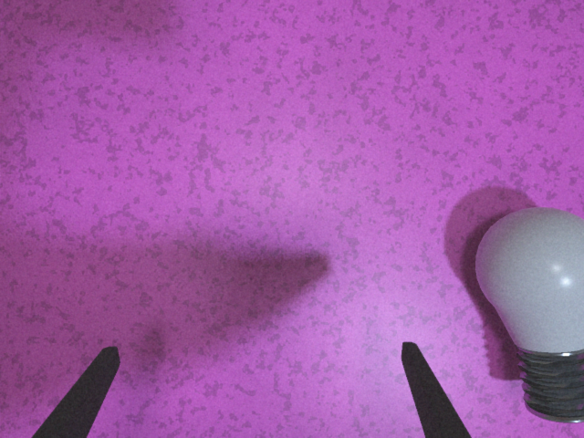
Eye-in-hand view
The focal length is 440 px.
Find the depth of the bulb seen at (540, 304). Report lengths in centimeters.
15.1 centimetres.

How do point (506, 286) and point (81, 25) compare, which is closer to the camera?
Point (506, 286).

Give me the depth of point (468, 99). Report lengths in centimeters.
19.2 centimetres.

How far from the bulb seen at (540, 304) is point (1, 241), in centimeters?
21.4 centimetres.

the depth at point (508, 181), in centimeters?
19.2 centimetres.

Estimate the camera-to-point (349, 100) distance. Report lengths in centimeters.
19.1 centimetres.

